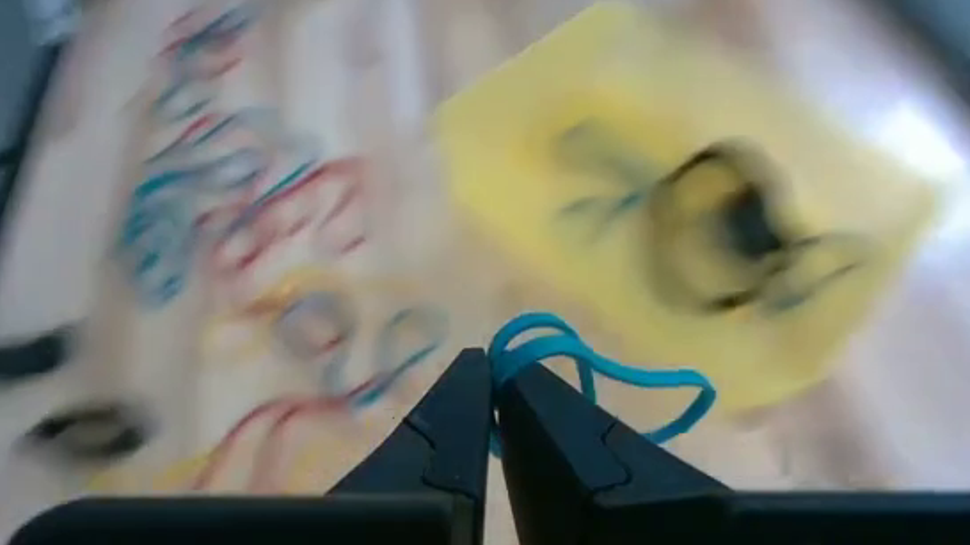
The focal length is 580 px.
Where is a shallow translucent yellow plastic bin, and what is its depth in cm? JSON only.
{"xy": [619, 73], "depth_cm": 47.0}
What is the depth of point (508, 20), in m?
0.511
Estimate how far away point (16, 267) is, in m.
0.370
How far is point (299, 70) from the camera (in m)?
0.474
